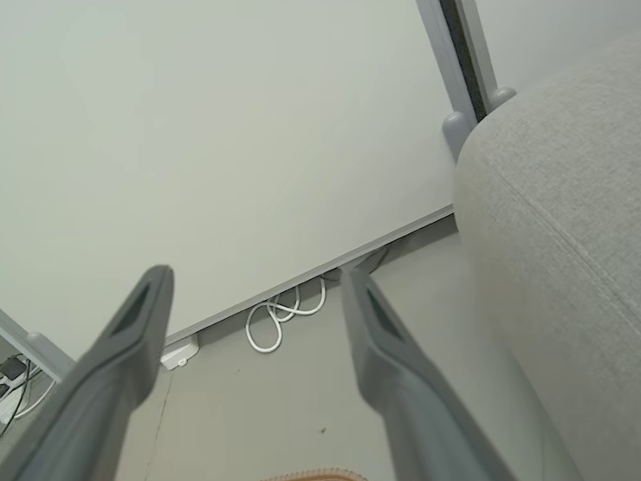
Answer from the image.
Looking at this photo, is point (460,300) or point (627,172) farther from where the picture was taken?
1: point (627,172)
2: point (460,300)
Answer: 2
Estimate how far from the lens point (538,284) is.
1: 19.2 cm
2: 32.1 cm
Answer: 2
What's the distance from my viewpoint to point (427,378)?
1: 7.5 cm
2: 3.8 cm
Answer: 1
